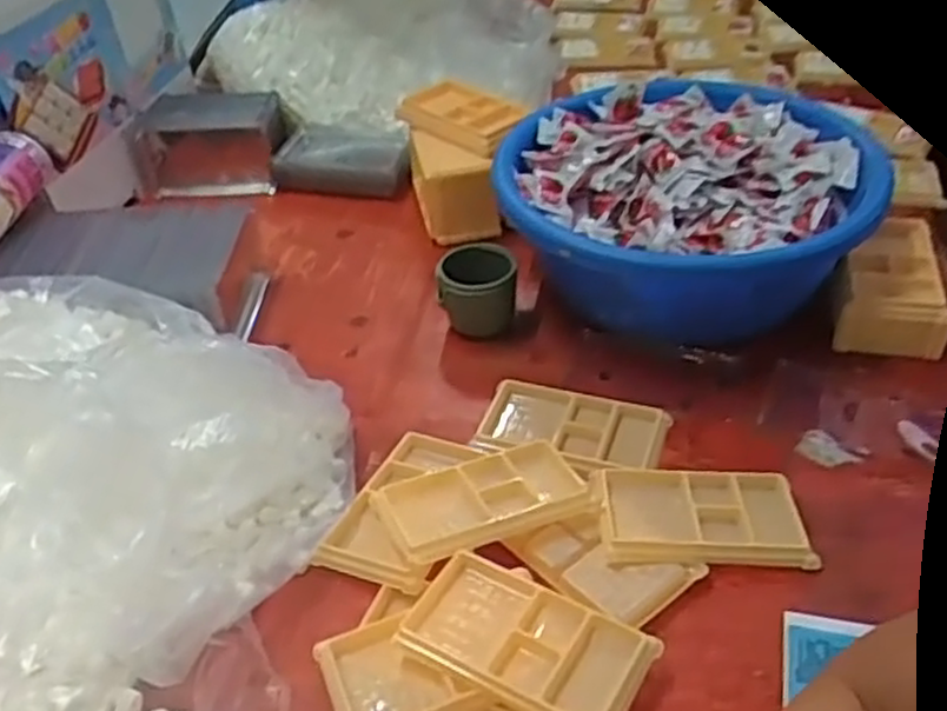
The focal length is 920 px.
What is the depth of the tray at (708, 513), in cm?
61.5
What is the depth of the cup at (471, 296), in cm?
80.0
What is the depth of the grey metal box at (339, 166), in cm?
102.5
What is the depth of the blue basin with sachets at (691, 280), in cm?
81.3
